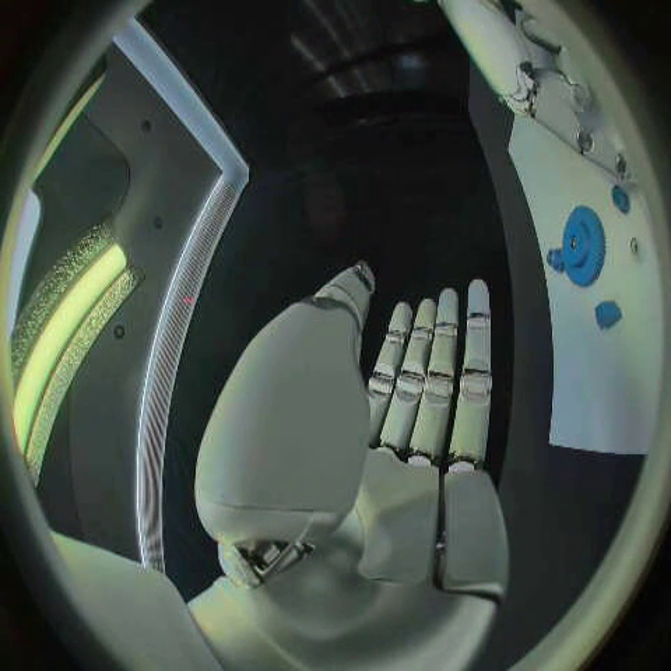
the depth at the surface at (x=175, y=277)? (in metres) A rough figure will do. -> 0.96
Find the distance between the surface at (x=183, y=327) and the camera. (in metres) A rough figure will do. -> 1.00
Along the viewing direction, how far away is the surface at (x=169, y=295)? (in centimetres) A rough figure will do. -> 93
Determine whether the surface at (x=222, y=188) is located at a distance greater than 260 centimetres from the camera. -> No.
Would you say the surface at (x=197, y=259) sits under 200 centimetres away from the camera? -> Yes.
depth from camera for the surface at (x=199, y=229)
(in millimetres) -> 1045
